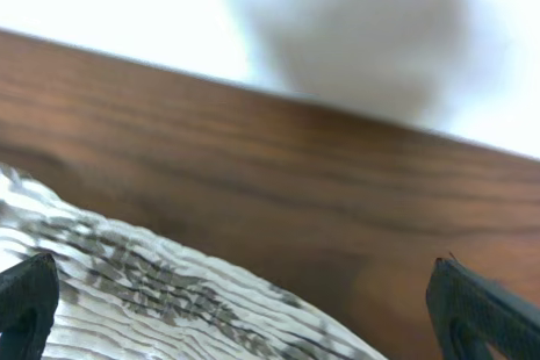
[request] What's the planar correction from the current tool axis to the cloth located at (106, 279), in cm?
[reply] left by 4.6 cm; down by 2.3 cm
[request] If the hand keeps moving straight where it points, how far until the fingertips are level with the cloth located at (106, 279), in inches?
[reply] about 1.0 in
